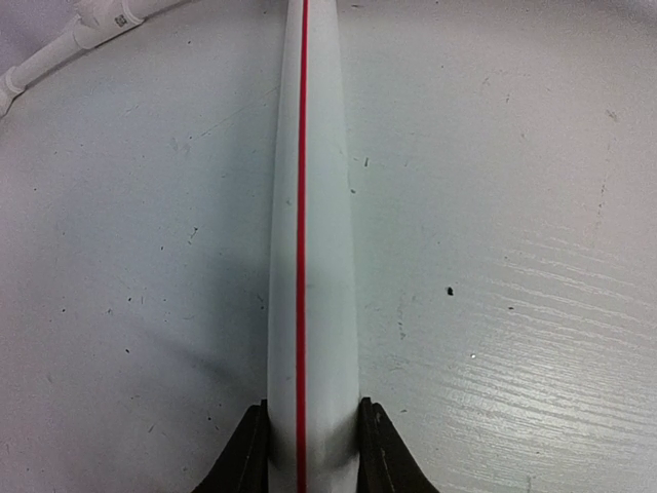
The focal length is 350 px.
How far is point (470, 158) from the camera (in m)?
0.118
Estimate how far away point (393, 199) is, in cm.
11.9
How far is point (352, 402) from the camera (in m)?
0.092
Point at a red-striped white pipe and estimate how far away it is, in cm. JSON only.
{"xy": [313, 339], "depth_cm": 9.8}
